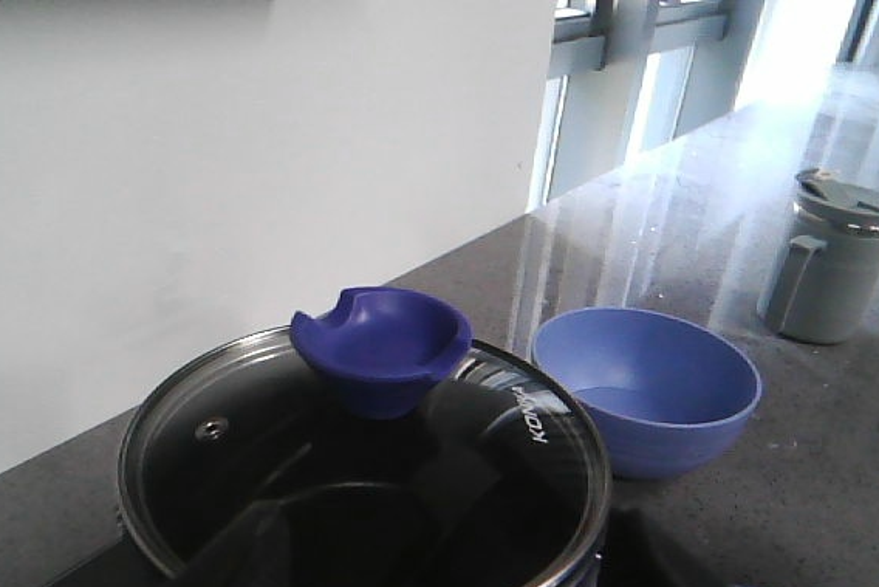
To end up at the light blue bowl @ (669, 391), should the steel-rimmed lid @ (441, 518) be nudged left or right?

Right

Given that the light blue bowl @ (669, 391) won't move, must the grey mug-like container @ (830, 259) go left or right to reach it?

Left

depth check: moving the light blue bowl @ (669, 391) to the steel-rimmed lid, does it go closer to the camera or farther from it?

Closer

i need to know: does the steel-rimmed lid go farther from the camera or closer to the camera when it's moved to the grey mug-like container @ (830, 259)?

Farther

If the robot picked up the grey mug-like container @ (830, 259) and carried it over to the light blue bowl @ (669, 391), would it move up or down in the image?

Down

